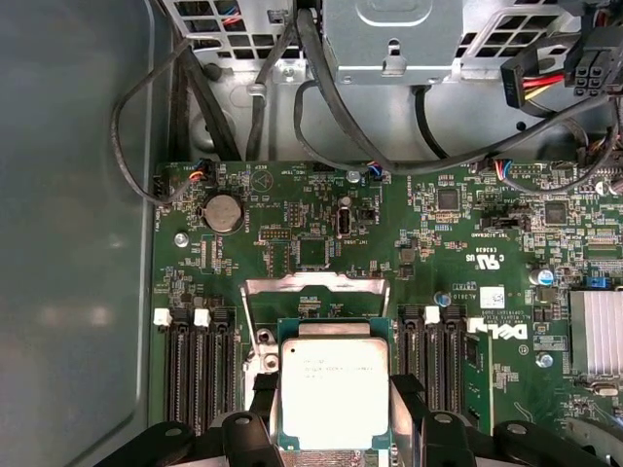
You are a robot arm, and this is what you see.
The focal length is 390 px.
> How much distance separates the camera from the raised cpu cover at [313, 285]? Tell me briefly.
Depth: 0.208 m.
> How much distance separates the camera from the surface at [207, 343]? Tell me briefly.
Depth: 0.204 m.
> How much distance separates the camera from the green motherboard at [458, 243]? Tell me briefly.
Depth: 0.208 m.
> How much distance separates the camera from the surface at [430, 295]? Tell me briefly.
Depth: 0.207 m.
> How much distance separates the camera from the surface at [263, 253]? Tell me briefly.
Depth: 0.211 m.
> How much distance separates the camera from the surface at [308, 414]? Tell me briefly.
Depth: 0.139 m.
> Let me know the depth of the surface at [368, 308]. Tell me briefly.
Estimated at 0.206 m.
